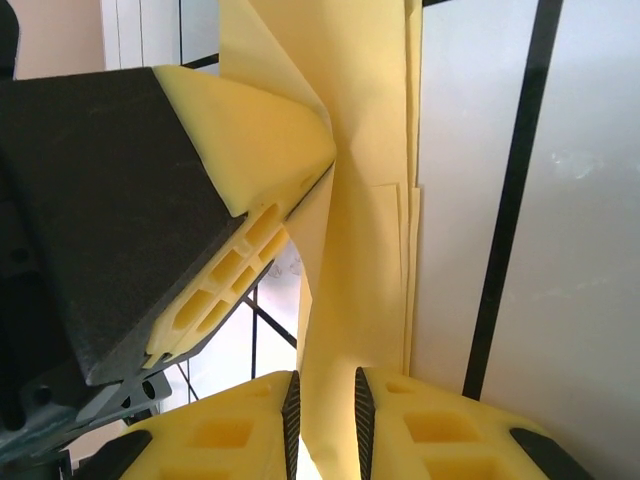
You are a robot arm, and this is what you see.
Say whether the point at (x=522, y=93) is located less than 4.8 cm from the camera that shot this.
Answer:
Nope.
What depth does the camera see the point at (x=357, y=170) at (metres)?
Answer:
It's roughly 0.10 m from the lens.
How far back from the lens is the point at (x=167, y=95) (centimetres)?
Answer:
It's roughly 7 cm from the lens.
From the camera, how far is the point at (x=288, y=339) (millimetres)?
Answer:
Approximately 143 mm.
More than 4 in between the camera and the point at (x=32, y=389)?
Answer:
Nope.
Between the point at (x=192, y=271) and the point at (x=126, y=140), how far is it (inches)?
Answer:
About 1 in.
